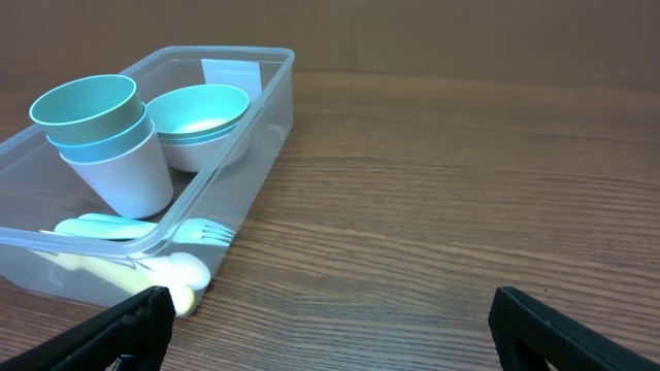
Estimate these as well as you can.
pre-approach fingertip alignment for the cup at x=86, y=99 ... 21.2 cm to the left, 1.8 cm up
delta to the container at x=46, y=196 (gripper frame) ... 25.1 cm to the left, 6.1 cm down, 19.1 cm forward
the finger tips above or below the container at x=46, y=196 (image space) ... below
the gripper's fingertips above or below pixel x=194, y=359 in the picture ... above
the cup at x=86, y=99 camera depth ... 28.9 cm
